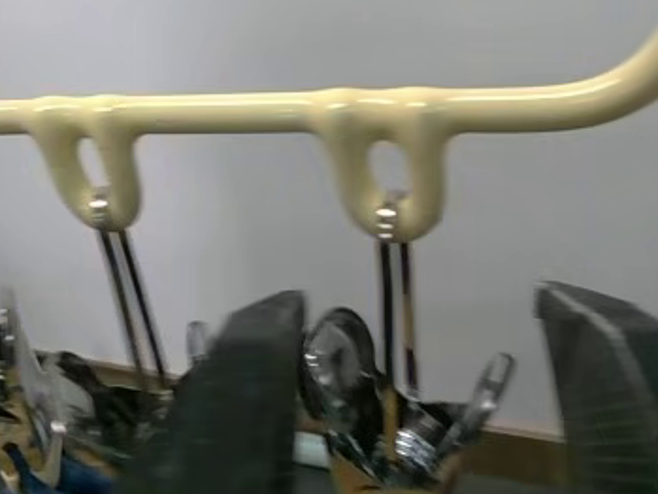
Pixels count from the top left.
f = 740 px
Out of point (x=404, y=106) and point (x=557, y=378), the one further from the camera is point (x=404, y=106).
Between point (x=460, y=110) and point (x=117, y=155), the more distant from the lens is point (x=117, y=155).
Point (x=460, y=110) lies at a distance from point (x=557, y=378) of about 5.3 cm.
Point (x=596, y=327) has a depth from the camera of 8.5 cm.
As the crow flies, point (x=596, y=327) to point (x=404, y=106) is 6.2 cm.
